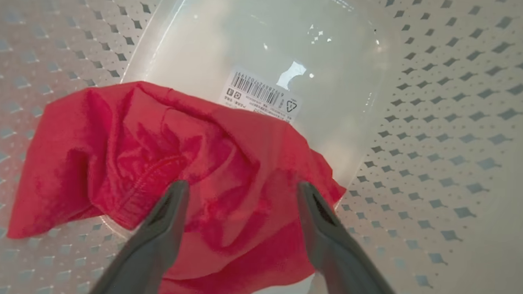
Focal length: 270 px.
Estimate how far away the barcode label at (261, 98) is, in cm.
21.4
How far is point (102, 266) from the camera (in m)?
0.163
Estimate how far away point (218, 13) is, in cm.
20.5
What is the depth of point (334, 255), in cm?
7.6
